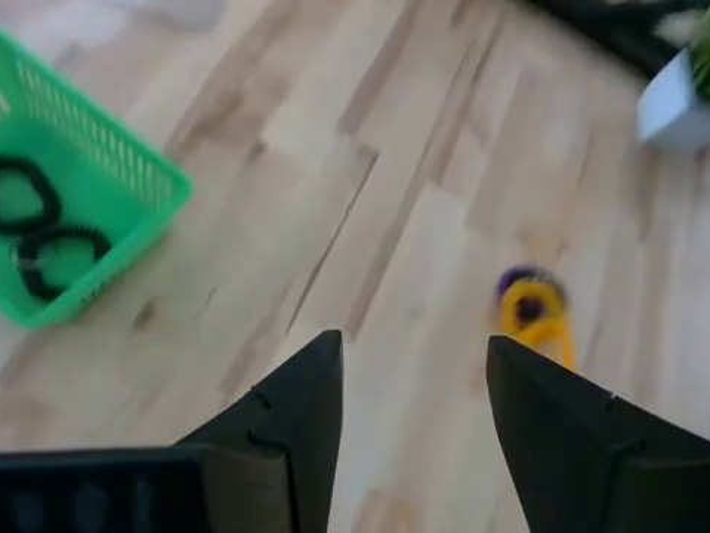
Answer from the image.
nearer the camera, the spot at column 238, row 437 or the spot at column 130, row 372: spot at column 238, row 437
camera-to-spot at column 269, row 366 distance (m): 0.311
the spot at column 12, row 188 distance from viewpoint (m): 0.306
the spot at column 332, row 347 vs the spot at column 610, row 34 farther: spot at column 610, row 34
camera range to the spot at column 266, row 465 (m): 0.053
